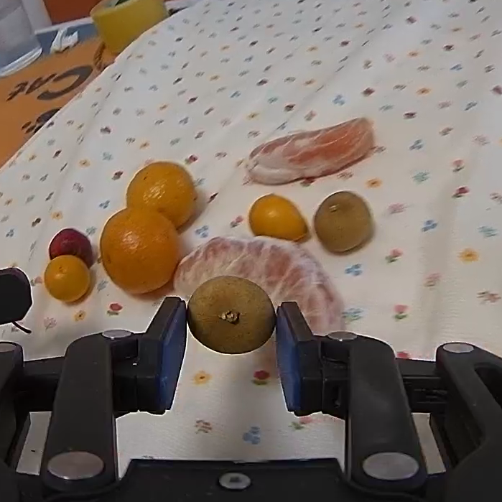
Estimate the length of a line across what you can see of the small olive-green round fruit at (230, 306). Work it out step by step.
Real size ≈ 2.1 cm
Edges: (230, 276), (230, 353)
Apparent size = 353 - 276 = 77 px
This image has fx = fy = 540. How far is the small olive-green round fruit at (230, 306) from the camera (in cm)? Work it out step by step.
Depth = focal length * real size / apparent size = 540 * 2.1 / 77 = 14.7 cm
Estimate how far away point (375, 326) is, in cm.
20.7
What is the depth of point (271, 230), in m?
0.253
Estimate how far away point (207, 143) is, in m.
0.351
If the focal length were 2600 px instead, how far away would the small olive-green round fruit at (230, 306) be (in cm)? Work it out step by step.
Depth = focal length * real size / apparent size = 2600 * 2.1 / 77 = 70.9 cm
